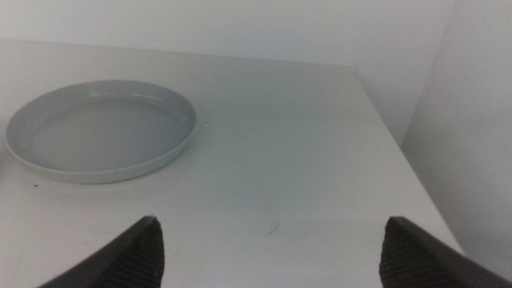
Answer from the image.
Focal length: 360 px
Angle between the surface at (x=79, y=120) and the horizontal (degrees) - 1°
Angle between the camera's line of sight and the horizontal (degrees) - 35°
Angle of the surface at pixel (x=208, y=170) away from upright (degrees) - 90°
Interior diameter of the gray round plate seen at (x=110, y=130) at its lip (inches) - 7.2 inches
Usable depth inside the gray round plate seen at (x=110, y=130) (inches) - 0.6 inches
